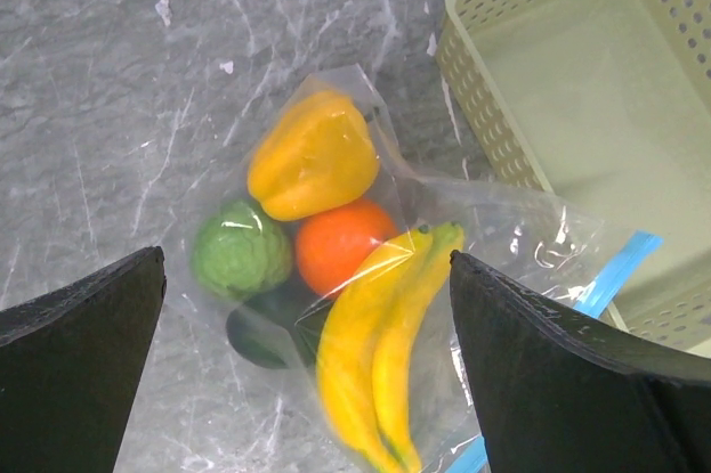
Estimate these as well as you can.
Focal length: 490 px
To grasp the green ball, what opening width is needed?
About 66 millimetres across.
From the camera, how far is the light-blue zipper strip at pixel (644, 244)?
Estimated at 281 millimetres.
